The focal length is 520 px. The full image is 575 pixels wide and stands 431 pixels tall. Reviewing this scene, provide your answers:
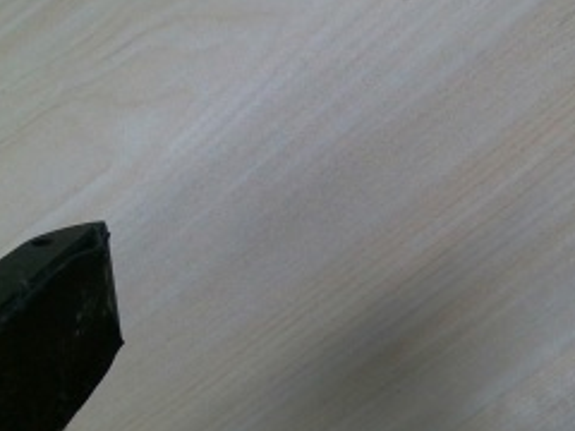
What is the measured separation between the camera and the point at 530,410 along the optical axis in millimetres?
139

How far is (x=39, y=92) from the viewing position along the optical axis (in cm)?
18.3

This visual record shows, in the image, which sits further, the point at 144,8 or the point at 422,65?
the point at 144,8

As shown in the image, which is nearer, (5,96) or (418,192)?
(418,192)

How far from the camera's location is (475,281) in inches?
5.77

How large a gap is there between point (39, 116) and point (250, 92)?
0.072 meters

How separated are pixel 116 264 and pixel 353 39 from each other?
0.103 meters

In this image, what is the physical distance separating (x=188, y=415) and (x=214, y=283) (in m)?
0.041

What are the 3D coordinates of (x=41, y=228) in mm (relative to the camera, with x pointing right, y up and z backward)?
(-79, -5, -176)

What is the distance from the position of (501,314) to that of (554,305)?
0.050 ft

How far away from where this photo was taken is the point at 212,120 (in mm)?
169

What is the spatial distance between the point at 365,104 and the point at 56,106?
0.102 meters

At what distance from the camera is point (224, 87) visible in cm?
17.0

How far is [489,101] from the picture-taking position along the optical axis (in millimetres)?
153

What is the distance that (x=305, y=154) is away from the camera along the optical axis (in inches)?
6.38

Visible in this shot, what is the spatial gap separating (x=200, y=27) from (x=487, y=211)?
0.109 meters

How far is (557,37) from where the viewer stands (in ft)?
0.498

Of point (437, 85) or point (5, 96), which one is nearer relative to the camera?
point (437, 85)

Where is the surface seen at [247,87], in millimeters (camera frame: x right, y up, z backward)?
(-12, 40, -169)

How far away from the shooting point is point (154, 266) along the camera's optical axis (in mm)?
166

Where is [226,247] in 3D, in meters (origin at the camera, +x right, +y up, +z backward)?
(-0.018, -0.010, -0.163)
